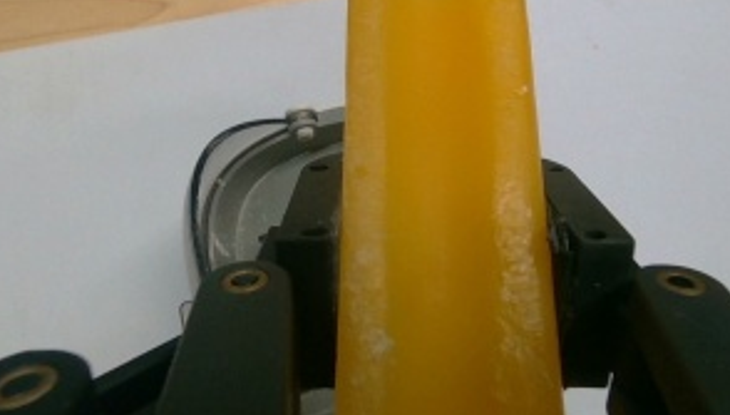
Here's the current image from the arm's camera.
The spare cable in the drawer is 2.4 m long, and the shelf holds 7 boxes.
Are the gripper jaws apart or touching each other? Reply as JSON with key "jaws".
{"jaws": "apart"}
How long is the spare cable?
The spare cable is 2.4 m long.
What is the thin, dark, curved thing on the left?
It looks like a cable running along the curved grey metal part.
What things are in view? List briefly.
Yellow-orange bar, black gripper, grey metal part, dark cable, white surface, wood
From the camera, how far is the point at (247,192)? Answer in a sentence.
I'd estimate 17.3 centimetres.
